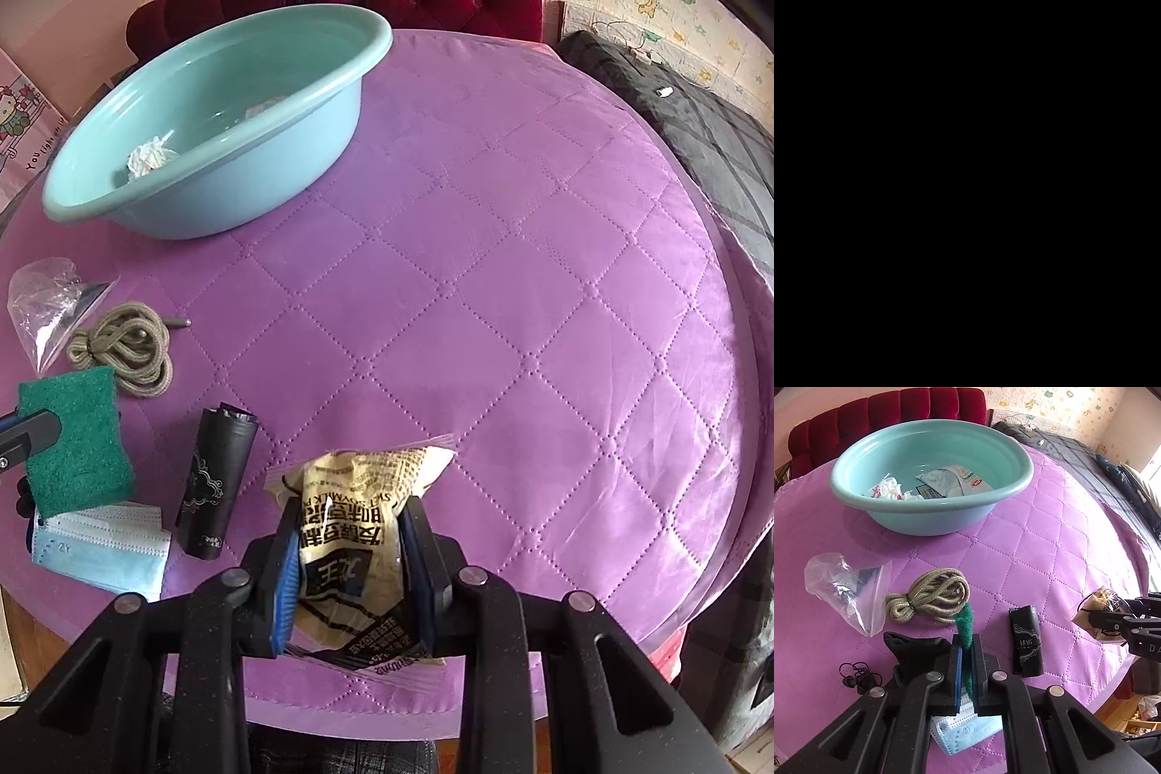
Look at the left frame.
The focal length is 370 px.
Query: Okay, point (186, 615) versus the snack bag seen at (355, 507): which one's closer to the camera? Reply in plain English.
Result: Point (186, 615), I think.
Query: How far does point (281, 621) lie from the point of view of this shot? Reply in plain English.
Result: 2.7 inches or so.
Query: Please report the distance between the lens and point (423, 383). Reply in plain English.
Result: 7.0 inches from the camera.
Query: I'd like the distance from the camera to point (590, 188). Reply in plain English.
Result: 7.8 inches, roughly.
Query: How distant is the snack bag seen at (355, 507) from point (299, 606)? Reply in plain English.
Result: Close to 1.4 inches.
